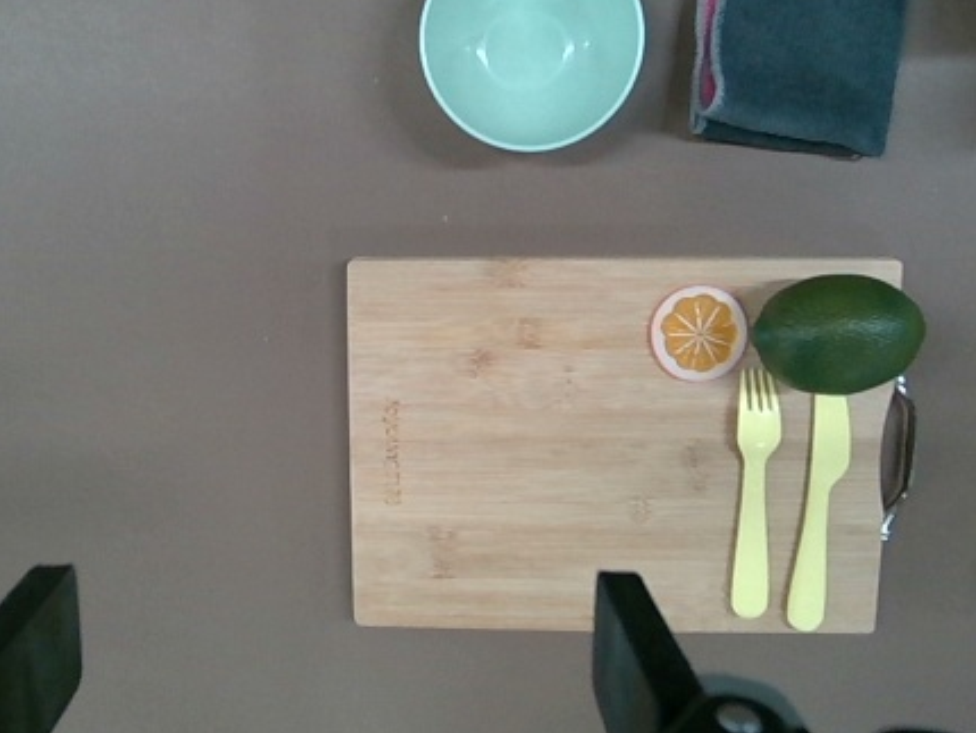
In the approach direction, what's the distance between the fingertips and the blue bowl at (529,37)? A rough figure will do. Moving straight along its axis, the tool tip reaches the level of the blue bowl at (529,37) after 37 cm.
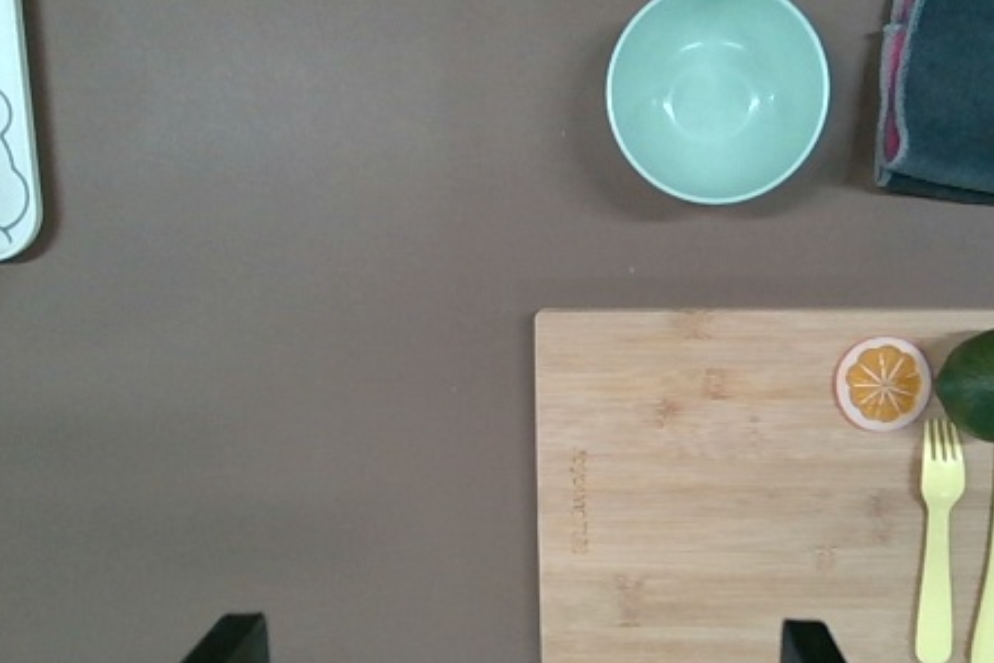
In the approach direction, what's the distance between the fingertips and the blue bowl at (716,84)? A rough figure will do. Moving straight along its axis, the tool tip reaches the level of the blue bowl at (716,84) after 37 cm.
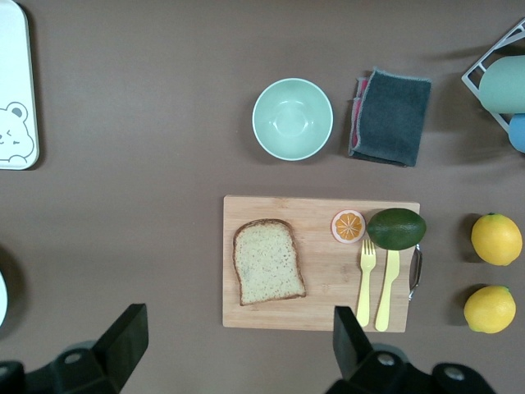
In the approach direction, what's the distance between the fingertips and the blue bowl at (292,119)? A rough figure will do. Moving straight along its axis, the tool tip reaches the level of the blue bowl at (292,119) after 37 cm.
